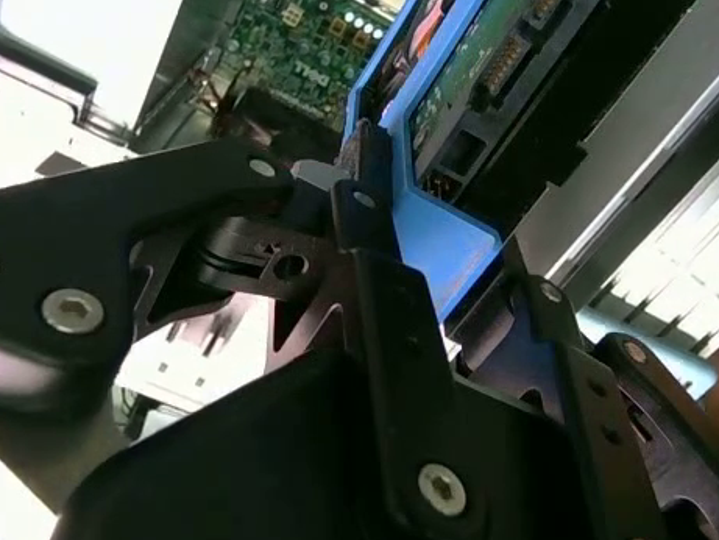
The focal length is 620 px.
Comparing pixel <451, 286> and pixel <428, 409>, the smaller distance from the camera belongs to pixel <428, 409>.
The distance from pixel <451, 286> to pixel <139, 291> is 6.9 centimeters.
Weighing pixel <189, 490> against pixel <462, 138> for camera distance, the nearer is pixel <189, 490>.
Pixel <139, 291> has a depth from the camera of 9.6 centimeters.
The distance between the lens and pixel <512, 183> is 14.0 centimeters.
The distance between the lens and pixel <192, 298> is 10.6 centimeters.
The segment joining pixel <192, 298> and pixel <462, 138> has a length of 7.0 centimeters.
